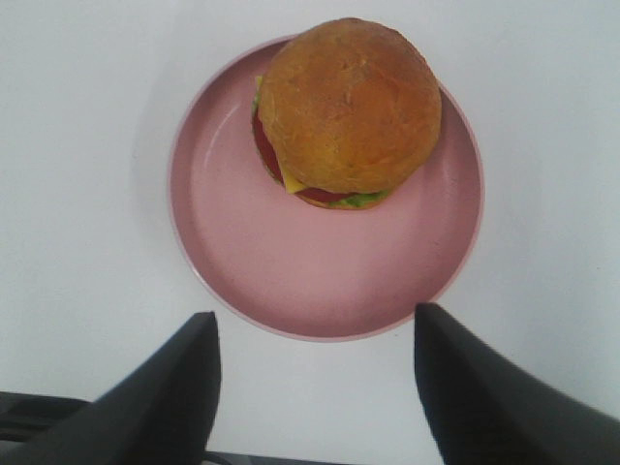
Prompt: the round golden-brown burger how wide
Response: About 0.114 m.

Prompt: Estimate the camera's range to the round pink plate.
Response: About 0.334 m.

